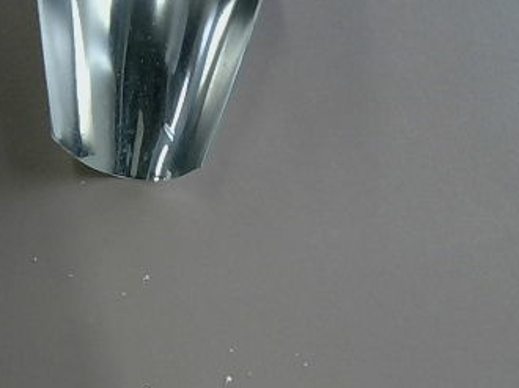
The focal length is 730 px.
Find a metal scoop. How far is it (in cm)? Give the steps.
Location: (147, 30)
Opposite edges: (40, 35), (250, 35)
Size in pixels = 250 - 40 = 210 px
Real size ≈ 8.9 cm
Depth = focal length × real size / size in pixels = 730 × 8.9 / 210 = 30.9 cm
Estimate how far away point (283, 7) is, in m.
0.331
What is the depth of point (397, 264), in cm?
34.4
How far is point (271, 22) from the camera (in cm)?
33.2
